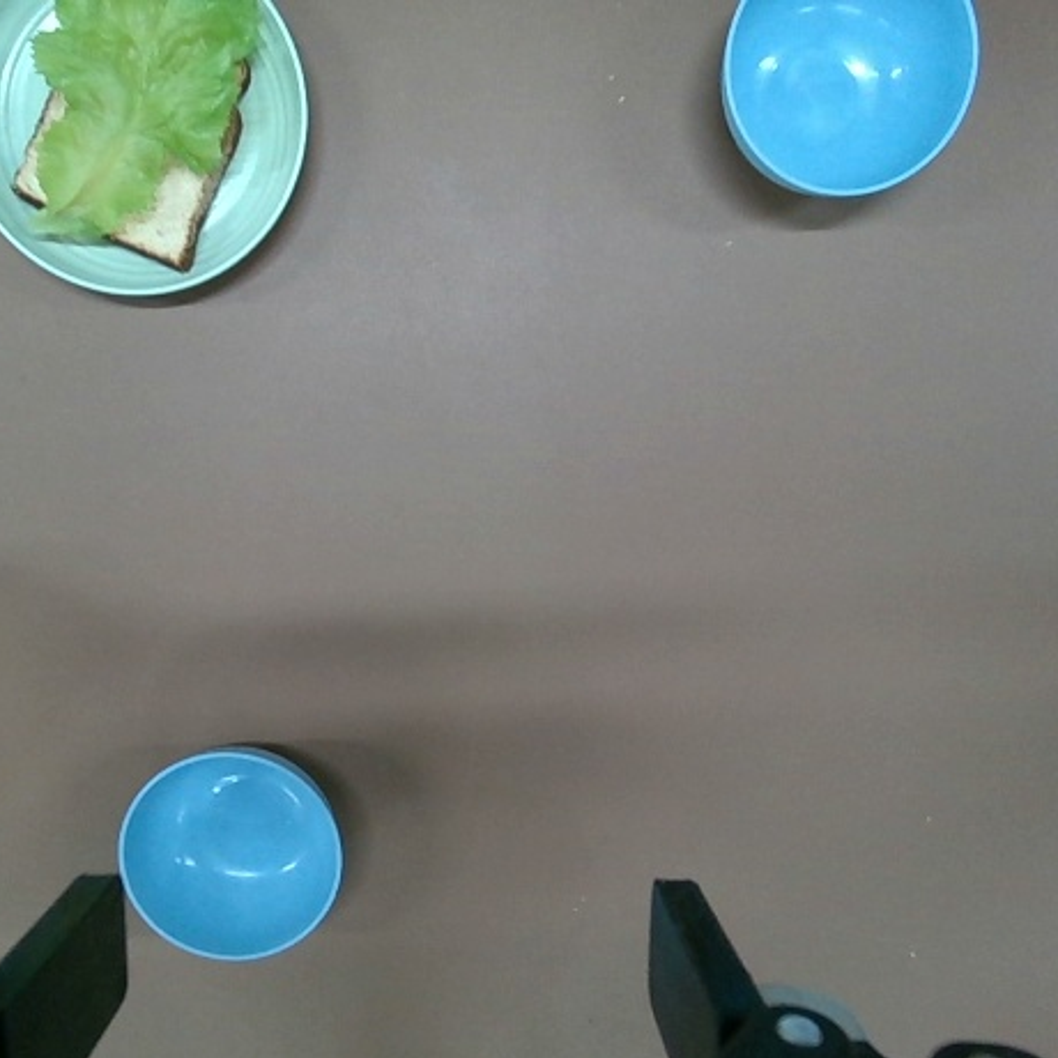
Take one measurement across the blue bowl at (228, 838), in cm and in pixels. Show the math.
Physical size ≈ 13.3 cm
Edge pixels: (205, 752), (256, 958)
Apparent size = √((256 − 205)² + (958 − 752)²) = 212 px
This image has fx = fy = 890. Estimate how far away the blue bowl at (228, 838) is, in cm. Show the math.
Depth = focal length × physical size ÷ apparent size = 890 × 13.3 ÷ 212 = 55.8 cm
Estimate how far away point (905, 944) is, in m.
0.613
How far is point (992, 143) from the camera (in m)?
0.522
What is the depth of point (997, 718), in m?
0.585
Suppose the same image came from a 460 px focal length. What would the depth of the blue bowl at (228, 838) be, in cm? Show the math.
Depth = focal length × physical size ÷ apparent size = 460 × 13.3 ÷ 212 = 28.9 cm
